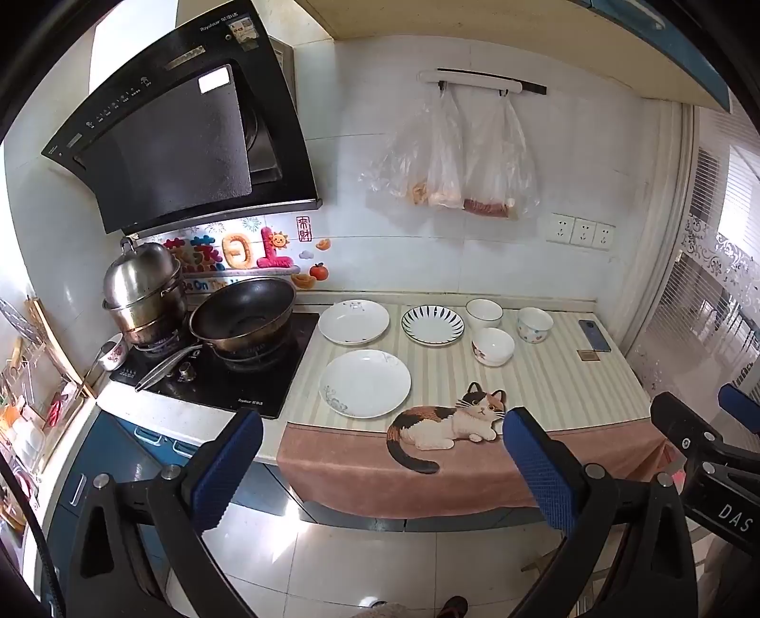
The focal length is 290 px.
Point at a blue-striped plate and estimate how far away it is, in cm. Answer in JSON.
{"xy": [432, 324], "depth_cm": 81.4}
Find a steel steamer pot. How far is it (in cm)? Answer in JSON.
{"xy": [143, 290], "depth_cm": 58.4}
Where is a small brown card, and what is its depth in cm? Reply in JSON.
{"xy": [588, 355], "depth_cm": 67.4}
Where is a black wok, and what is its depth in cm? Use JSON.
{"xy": [243, 314], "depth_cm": 75.5}
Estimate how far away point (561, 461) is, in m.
0.073
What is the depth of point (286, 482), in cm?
59.5
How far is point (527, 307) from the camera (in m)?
0.855
